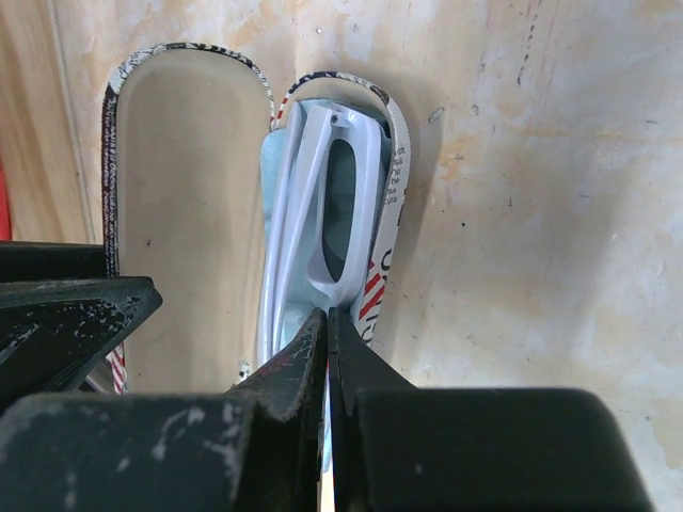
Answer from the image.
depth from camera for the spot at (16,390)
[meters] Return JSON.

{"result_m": 0.119}

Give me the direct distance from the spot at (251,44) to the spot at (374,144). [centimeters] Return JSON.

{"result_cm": 9.8}

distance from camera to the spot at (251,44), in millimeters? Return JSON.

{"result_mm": 181}

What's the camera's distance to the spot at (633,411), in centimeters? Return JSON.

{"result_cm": 11.8}

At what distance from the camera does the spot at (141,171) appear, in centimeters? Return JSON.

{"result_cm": 13.9}

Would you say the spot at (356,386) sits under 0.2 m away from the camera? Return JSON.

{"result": true}

